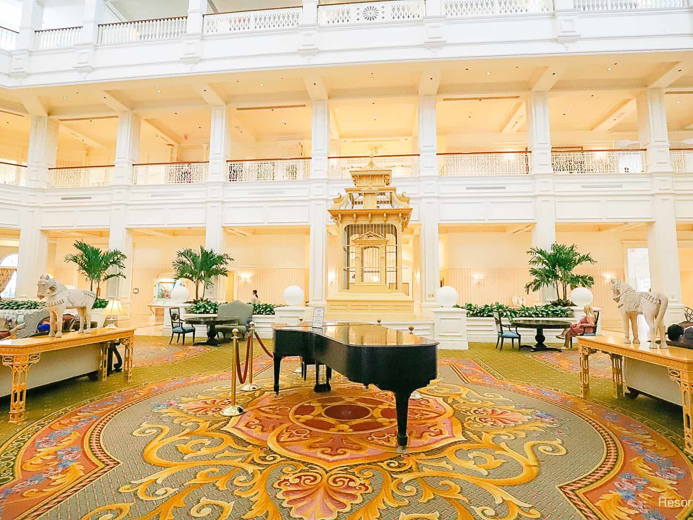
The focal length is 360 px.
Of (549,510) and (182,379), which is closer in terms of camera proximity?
(549,510)

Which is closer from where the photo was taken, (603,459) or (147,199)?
(603,459)

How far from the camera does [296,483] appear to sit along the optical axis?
217 centimetres

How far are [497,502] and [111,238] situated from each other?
12740 millimetres

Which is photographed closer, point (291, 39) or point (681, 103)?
point (291, 39)

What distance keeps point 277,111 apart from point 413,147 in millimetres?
5274

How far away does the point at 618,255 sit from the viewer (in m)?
13.1

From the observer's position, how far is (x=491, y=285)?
43.7 ft

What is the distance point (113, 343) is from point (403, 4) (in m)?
10.7

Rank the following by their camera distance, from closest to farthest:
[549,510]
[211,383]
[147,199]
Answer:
[549,510] → [211,383] → [147,199]

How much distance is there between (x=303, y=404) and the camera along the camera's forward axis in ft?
12.2

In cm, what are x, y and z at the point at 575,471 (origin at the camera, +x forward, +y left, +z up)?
(234, -148, -137)

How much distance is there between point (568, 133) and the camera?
1398 cm

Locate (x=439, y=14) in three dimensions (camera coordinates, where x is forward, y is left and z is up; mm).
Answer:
(9558, -2452, 6475)

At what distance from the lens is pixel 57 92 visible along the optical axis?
433 inches

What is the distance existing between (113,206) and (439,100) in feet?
35.4

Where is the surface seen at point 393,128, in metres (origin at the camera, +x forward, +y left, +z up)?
(13.92, -1.82, 5.05)

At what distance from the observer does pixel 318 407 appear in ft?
11.8

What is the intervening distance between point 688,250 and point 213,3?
19131mm

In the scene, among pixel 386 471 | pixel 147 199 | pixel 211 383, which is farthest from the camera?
pixel 147 199

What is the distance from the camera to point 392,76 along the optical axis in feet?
34.7

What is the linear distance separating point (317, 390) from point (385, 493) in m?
2.20

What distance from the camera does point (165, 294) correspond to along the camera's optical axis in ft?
48.9
